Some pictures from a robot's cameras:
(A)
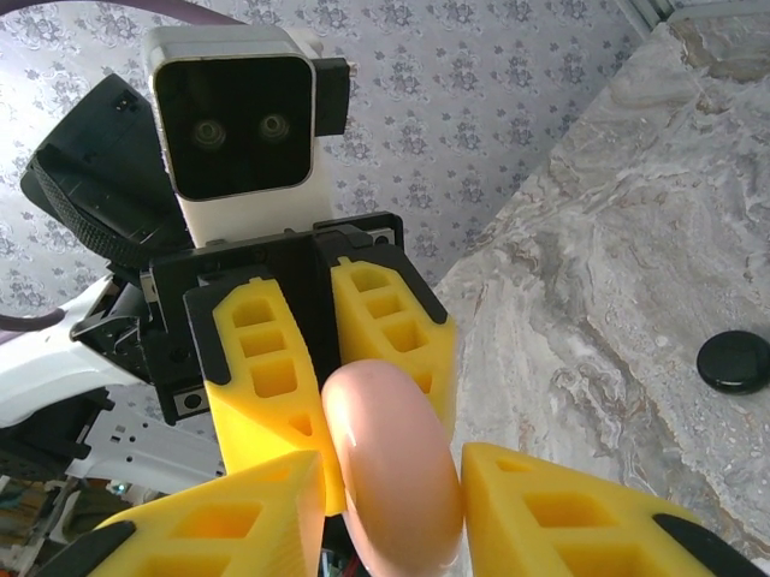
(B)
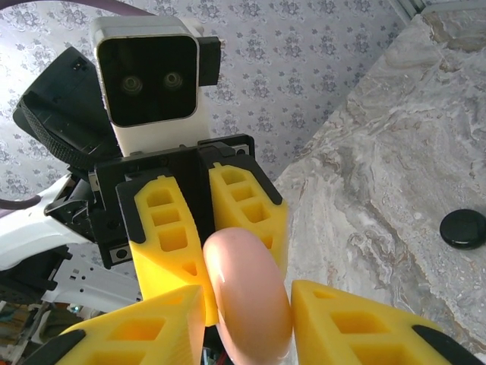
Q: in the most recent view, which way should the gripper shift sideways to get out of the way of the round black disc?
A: left
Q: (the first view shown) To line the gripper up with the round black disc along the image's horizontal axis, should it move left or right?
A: right
